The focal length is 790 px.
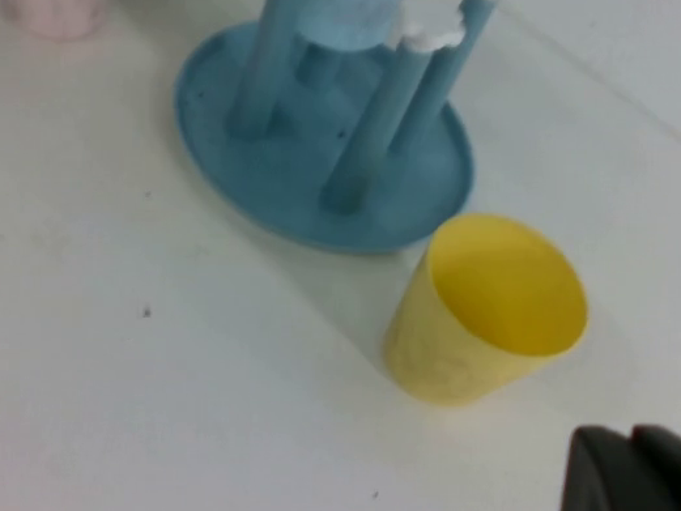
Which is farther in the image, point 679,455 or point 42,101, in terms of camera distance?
point 42,101

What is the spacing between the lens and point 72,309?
377 mm

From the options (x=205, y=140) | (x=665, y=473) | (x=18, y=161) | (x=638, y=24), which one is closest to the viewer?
(x=665, y=473)

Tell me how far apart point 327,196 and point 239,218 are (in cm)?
5.4

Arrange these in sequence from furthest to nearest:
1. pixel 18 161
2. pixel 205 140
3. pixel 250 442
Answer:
pixel 205 140, pixel 18 161, pixel 250 442

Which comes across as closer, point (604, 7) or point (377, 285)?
point (377, 285)

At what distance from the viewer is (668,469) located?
0.333ft

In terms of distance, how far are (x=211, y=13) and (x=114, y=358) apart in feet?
0.86

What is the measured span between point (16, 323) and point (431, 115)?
268 mm

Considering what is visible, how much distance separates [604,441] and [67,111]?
0.40m

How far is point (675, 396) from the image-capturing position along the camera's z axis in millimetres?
465

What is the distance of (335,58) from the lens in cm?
50.2

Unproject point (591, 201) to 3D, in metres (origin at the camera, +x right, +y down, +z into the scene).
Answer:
(0.167, -0.036, 0.539)

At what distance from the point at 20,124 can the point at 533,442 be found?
321mm

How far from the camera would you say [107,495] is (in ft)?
1.10

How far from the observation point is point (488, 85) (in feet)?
1.90

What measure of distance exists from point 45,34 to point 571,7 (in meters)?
0.38

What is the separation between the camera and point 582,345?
0.47 meters

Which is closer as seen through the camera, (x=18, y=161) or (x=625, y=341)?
(x=18, y=161)

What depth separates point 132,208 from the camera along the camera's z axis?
1.377ft

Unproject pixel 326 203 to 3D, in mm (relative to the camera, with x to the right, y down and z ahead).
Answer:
(-8, -30, 460)

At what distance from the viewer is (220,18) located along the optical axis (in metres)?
0.53

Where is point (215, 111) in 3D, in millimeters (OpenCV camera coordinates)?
(-75, -86, 474)
